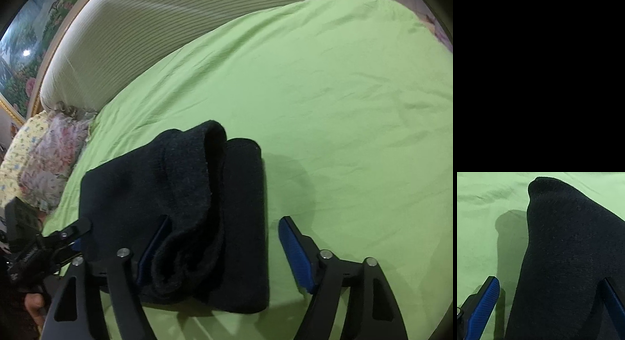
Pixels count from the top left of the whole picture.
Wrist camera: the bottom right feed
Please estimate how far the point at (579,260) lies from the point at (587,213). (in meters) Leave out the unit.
0.038
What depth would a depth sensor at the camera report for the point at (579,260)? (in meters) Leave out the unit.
0.113
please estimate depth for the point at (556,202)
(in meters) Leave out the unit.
0.115
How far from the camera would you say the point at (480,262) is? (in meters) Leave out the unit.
0.135
